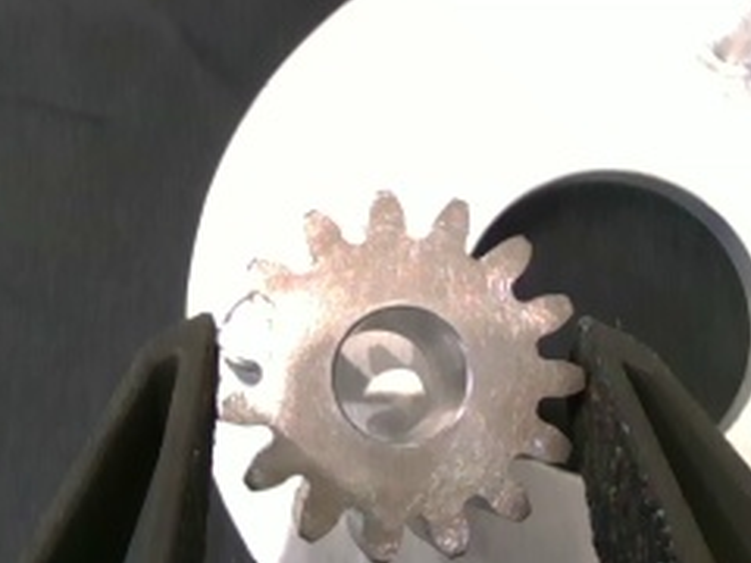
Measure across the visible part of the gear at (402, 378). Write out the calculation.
Physical size ≈ 3.5 cm
Opposite edges: (395, 552), (408, 237)
Size in the image = √((408 - 395)² + (552 - 237)²) = 315 px
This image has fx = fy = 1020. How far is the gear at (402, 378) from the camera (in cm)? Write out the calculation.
Depth = focal length · physical size / size in the image = 1020 · 3.5 / 315 = 11.3 cm
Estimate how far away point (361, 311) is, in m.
0.111
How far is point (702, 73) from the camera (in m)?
0.167
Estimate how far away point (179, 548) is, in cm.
8.6
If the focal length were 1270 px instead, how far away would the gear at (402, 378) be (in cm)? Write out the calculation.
Depth = focal length · physical size / size in the image = 1270 · 3.5 / 315 = 14.1 cm
